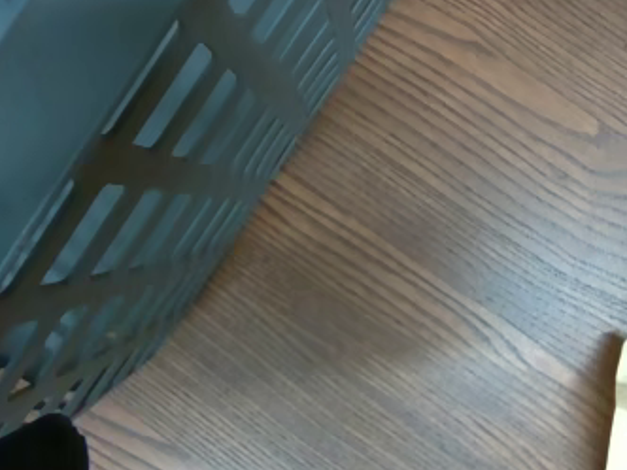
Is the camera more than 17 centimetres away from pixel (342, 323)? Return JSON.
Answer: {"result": true}
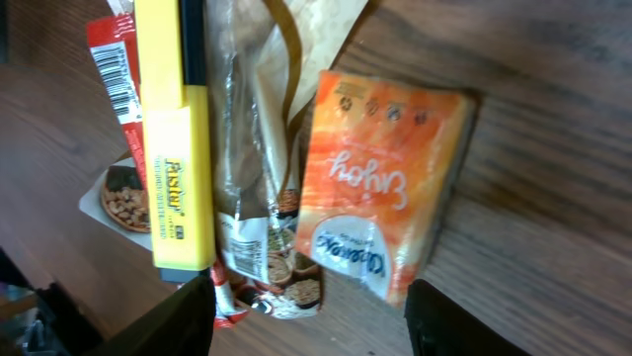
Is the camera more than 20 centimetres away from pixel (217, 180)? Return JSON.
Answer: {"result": false}
